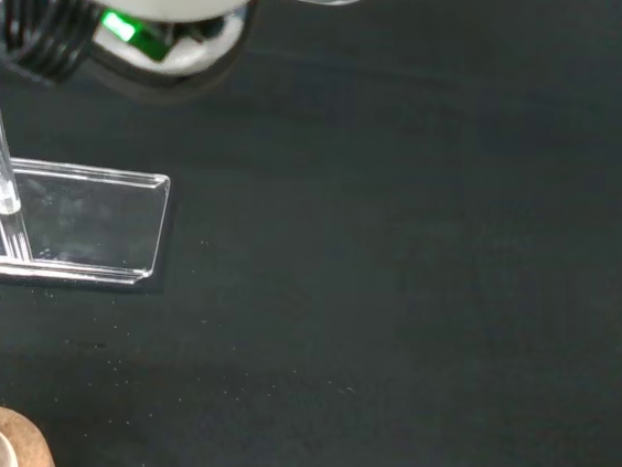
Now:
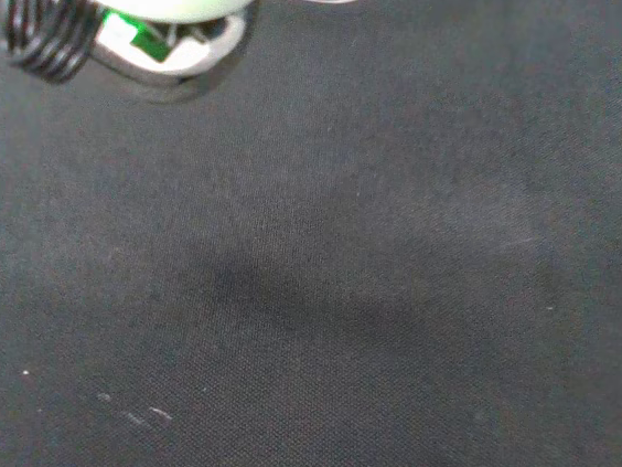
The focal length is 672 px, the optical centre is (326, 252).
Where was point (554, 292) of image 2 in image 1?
[501, 354]
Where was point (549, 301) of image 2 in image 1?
[500, 357]
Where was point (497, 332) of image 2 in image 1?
[481, 367]
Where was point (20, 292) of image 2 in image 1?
[281, 335]
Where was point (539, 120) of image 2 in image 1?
[492, 283]
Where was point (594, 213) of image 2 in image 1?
[516, 325]
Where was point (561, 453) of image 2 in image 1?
[507, 412]
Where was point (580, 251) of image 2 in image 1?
[511, 339]
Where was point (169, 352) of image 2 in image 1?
[350, 364]
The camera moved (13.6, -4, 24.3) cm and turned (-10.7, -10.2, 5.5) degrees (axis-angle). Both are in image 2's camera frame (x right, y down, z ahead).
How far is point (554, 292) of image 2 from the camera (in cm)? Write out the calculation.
Same point in image 1: (501, 354)
Lens distortion: small
Corrected for the turn = (501, 354) rotated by (10.7, 10.2, -5.5) degrees = (638, 206)
Shift in y = 206 - 292 = -86 px
Pixels from centre = 206 - 252 = -46 px
Depth = (focal length * move down - pixels from centre * move ahead) / shift = (672 * (-4) - (-46) * 24.3) / (-86) = (-2688 - (-1117.8)) / (-86) = -1570.2 / (-86) = 18.3 cm
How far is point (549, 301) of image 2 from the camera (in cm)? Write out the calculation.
Same point in image 1: (500, 357)
Lens distortion: small
Corrected for the turn = (500, 357) rotated by (10.7, 10.2, -5.5) degrees = (637, 209)
Shift in y = 209 - 301 = -92 px
Pixels from centre = 209 - 252 = -43 px
Depth = (focal length * move down - pixels from centre * move ahead) / shift = (672 * (-4) - (-43) * 24.3) / (-92) = (-2688 - (-1044.9)) / (-92) = -1643.1 / (-92) = 17.9 cm
